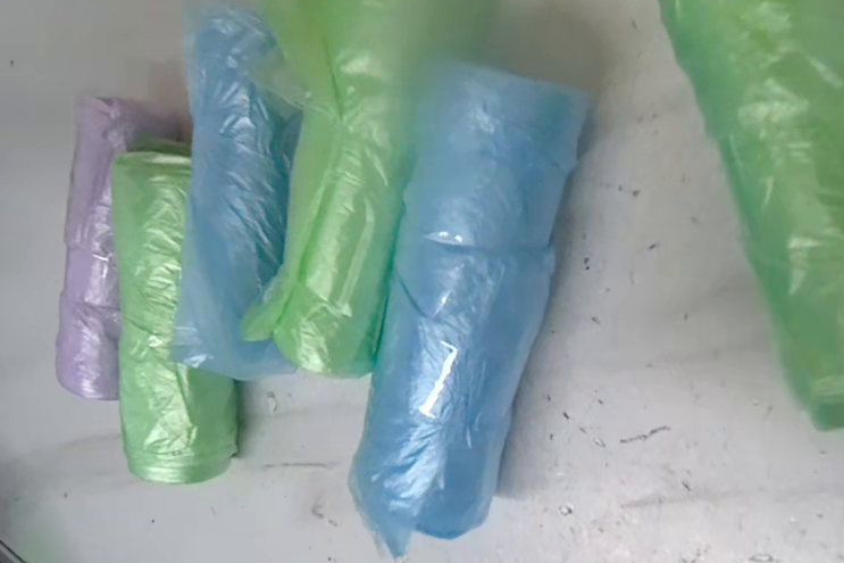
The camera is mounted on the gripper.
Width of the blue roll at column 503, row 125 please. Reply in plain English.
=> Probably around 0.037 meters.
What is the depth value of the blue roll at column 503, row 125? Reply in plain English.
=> I'd say 0.165 meters.
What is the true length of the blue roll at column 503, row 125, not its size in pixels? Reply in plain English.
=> Probably 0.102 meters.
